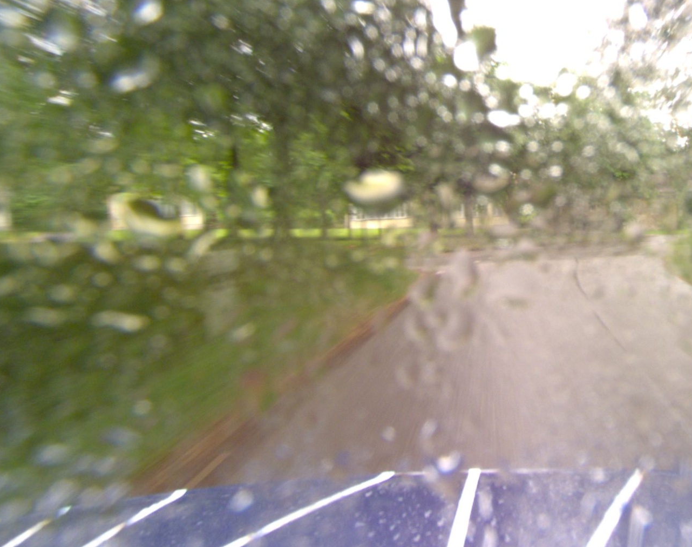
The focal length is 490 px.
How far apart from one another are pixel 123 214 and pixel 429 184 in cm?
2996

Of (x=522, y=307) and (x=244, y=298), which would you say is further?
(x=522, y=307)

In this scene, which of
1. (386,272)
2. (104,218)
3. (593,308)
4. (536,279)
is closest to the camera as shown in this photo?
(593,308)

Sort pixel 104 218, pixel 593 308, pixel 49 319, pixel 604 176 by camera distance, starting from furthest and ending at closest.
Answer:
pixel 104 218, pixel 604 176, pixel 593 308, pixel 49 319

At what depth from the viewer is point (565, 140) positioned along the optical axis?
1419 inches

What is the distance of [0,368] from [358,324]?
4024 mm

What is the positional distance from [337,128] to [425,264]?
704 cm

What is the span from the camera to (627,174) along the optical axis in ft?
124

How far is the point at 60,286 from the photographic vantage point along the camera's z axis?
299 inches

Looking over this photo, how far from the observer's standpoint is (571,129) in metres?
36.9

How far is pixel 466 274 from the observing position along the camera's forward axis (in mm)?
15355

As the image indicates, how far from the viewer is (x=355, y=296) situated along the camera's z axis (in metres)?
10.1

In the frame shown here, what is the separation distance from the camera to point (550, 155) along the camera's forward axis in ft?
114

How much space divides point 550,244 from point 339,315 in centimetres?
2989

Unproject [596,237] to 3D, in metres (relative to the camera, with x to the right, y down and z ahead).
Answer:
(21.72, -2.89, 38.79)

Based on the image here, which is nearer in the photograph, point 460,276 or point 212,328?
point 212,328

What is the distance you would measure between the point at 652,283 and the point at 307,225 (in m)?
43.8

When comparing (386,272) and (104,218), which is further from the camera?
(104,218)

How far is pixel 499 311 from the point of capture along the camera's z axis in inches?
370

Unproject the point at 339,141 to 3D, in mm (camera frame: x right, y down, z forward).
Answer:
(-81, -4434, 16863)

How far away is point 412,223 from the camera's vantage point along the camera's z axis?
2108 inches

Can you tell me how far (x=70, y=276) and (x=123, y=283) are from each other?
1094 millimetres

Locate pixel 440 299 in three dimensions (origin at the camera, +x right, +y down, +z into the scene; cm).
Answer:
(207, 56, 1042)
